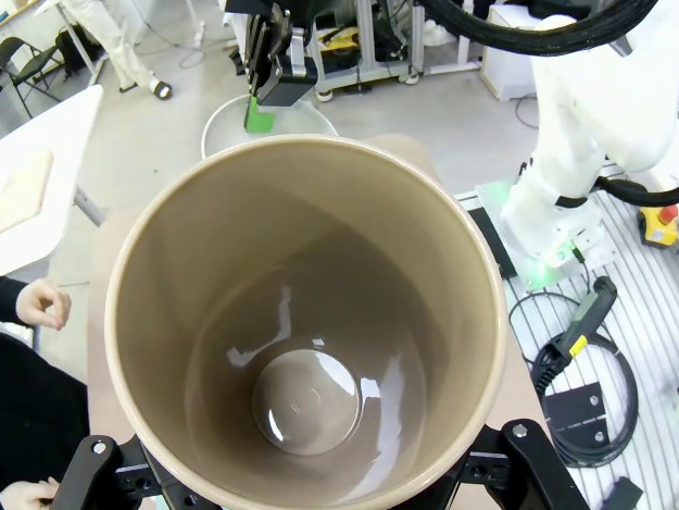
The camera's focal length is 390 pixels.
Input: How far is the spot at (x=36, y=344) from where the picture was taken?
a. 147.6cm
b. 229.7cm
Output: a. 147.6cm
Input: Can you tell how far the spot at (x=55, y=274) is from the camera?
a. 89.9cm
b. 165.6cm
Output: b. 165.6cm
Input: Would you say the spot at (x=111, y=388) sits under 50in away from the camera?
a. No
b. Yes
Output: b. Yes
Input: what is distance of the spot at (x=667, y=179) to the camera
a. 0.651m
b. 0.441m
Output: a. 0.651m
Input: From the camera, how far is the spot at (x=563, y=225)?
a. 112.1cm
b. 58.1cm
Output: b. 58.1cm
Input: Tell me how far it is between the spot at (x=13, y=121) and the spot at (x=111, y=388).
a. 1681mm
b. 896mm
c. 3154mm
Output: c. 3154mm
